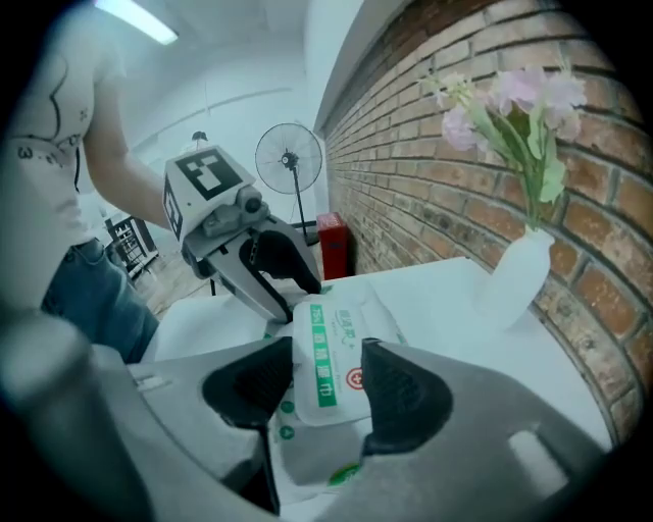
1. Between the spot at (418, 256) and the spot at (347, 196), which is nearer the lens?
the spot at (418, 256)
2. How far from the camera would you say the white lid @ (329, 353) is? Report lengths in mm.
~103 mm
3. the depth at the spot at (197, 303)? Report lengths in mm.
~218 mm
